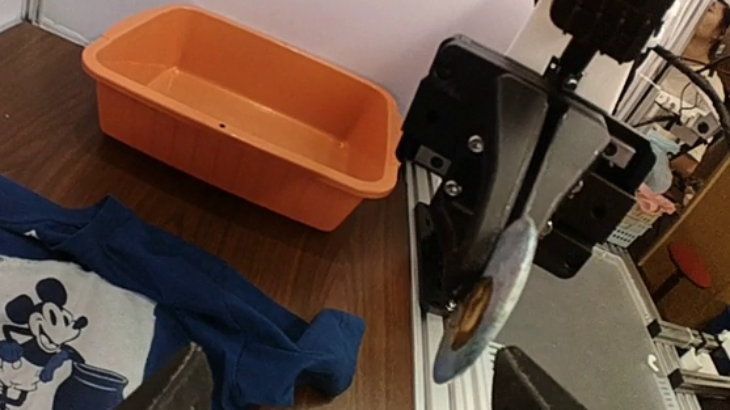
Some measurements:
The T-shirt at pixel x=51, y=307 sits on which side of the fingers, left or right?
left
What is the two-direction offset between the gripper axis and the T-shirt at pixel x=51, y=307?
left: 24.4 centimeters and down: 15.3 centimeters
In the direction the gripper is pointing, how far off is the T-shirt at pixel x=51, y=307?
14.2 centimeters
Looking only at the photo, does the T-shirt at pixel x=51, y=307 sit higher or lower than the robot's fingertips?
higher
